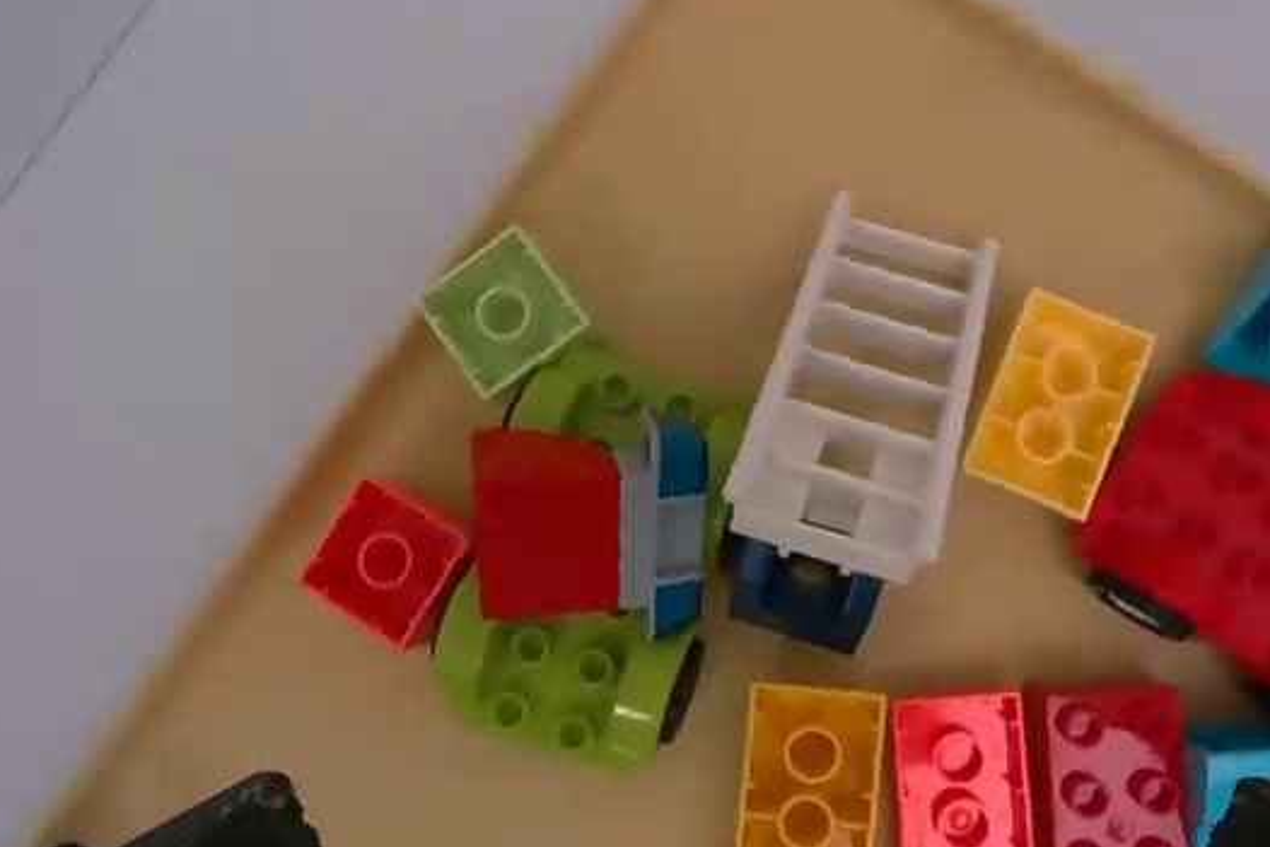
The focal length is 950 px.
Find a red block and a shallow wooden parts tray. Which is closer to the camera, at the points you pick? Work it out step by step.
Red block: pixel (964, 828), depth ≈ 23.0 cm
Shallow wooden parts tray: pixel (759, 83), depth ≈ 25.6 cm
Depths: 23.0 < 25.6
Answer: red block
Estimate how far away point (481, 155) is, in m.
0.259
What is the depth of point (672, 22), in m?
0.258
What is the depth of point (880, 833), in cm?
23.8
